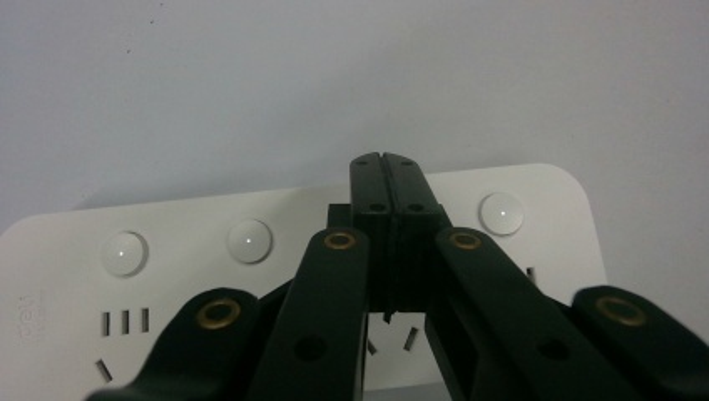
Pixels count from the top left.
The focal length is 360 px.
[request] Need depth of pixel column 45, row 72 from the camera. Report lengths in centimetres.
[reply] That's 17.0 cm.
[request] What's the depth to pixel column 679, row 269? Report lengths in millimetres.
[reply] Roughly 148 mm from the viewpoint.
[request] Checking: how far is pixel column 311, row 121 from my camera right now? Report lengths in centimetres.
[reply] 16.3 cm or so.
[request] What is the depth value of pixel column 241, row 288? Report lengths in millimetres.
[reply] Around 120 mm.
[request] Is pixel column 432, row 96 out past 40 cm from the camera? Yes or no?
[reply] No.
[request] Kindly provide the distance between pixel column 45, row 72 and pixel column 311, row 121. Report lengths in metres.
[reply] That's roughly 0.129 m.
